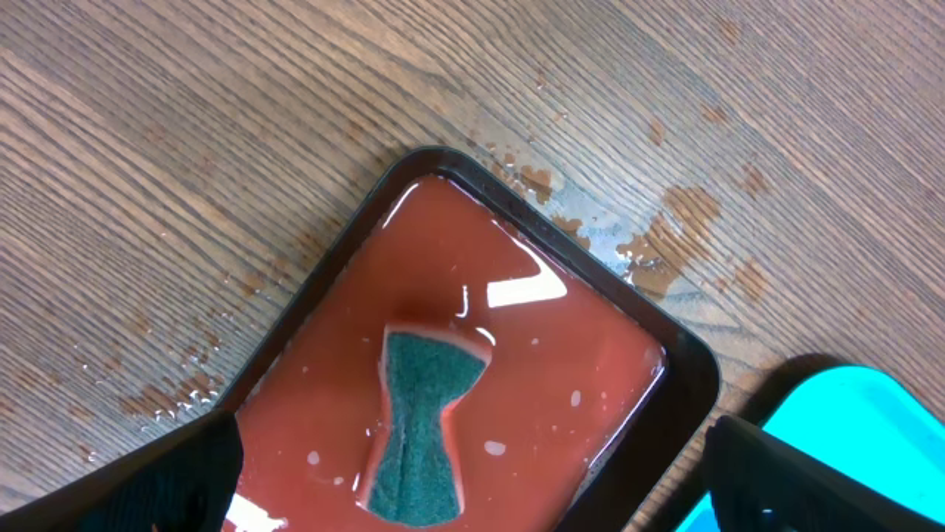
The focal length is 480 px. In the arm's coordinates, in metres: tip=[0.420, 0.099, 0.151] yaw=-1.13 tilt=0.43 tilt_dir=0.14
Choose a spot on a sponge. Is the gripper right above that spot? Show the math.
Sponge: pixel (434, 362)
Going straight down, the gripper lands at: (432, 317)
Offset right in the image ≈ 0.000 m
Offset up in the image ≈ -0.017 m
Image right, in the arm's axes = (cos(yaw), sin(yaw)) = (cos(-1.13), sin(-1.13)) = (0.427, -0.904)
Image up, in the arm's axes = (-sin(yaw), cos(yaw)) = (0.904, 0.427)
Move = offset right × image right + offset up × image up = 0.000 × (0.427, -0.904) + (-0.017) × (0.904, 0.427) = (-0.015, -0.007) m
Goal = tip + move = (0.420, 0.099) + (-0.015, -0.007) = (0.405, 0.092) m
Distance to move = √((-0.015)² + (-0.007)²) = 0.017 m
Lined up (within 0.02 m)? 0.017 < 0.02, so yes
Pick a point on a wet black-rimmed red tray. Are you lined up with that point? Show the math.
Wet black-rimmed red tray: pixel (660, 427)
Going straight down, the gripper lands at: (432, 317)
Offset right in the image ≈ 0.119 m
Offset up in the image ≈ -0.059 m
Image right, in the arm's axes = (cos(yaw), sin(yaw)) = (cos(-1.13), sin(-1.13)) = (0.427, -0.904)
Image up, in the arm's axes = (-sin(yaw), cos(yaw)) = (0.904, 0.427)
Move = offset right × image right + offset up × image up = 0.119 × (0.427, -0.904) + (-0.059) × (0.904, 0.427) = (-0.003, -0.133) m
Goal = tip + move = (0.420, 0.099) + (-0.003, -0.133) = (0.417, -0.034) m
Distance to move = √((-0.003)² + (-0.133)²) = 0.133 m
Lined up (within 0.02 m)? 0.133 ≥ 0.02, so no
